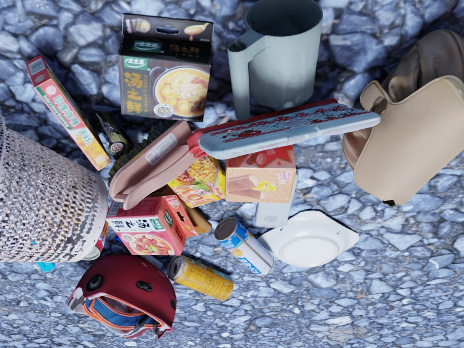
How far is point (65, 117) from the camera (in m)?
0.594
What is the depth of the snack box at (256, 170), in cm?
64.8
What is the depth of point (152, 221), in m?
0.755
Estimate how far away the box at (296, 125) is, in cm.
54.2
